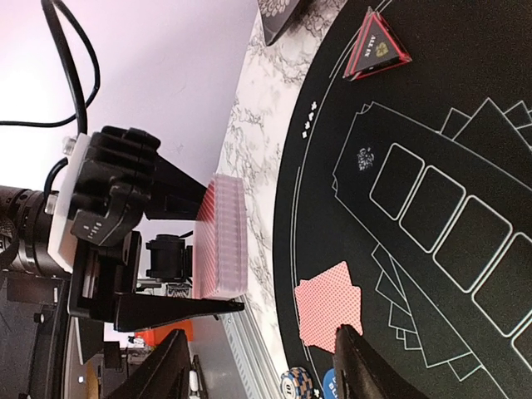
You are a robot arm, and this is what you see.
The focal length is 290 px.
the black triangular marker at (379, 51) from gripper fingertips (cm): 21.0
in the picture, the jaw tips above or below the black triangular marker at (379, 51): below
